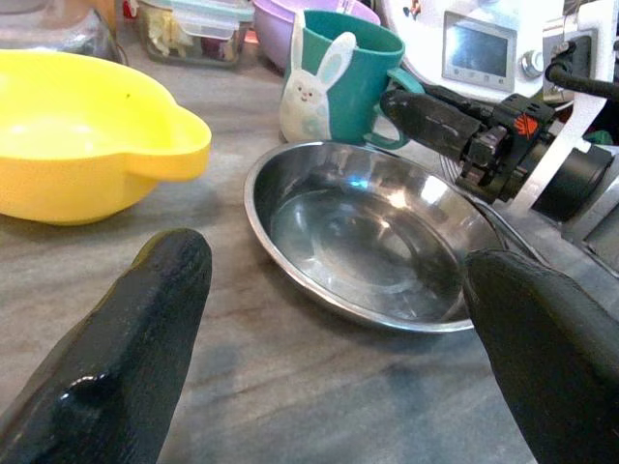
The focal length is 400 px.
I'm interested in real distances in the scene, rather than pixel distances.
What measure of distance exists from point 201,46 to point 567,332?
0.399 m

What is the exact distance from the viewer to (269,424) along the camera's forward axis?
0.157 m

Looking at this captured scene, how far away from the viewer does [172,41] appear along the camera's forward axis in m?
0.366

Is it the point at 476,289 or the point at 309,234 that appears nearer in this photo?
the point at 476,289

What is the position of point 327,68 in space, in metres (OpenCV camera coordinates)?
(0.010, -0.105, 0.256)

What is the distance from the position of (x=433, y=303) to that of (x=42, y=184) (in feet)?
0.661

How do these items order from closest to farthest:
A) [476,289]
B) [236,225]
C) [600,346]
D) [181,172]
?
1. [600,346]
2. [476,289]
3. [181,172]
4. [236,225]

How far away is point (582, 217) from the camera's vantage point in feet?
0.708

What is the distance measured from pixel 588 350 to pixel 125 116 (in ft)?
0.783

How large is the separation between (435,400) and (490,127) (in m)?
0.155

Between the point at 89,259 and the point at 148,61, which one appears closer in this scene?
the point at 89,259

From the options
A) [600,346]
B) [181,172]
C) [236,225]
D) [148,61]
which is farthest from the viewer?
[148,61]

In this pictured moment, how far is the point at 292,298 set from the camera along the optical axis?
20.7cm

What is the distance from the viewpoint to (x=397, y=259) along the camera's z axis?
24.7 cm

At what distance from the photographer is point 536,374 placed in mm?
73

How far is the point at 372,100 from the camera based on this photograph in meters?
0.271

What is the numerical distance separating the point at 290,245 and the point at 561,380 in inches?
6.61

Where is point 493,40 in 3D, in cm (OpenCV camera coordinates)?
(24.2, -25.4, 52.3)

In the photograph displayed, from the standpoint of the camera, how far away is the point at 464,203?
0.268 m

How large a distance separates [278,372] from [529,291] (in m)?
0.126

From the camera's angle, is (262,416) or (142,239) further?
(142,239)

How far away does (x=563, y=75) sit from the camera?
193mm

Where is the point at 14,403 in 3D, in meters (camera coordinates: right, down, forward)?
(-0.041, 0.024, 0.054)
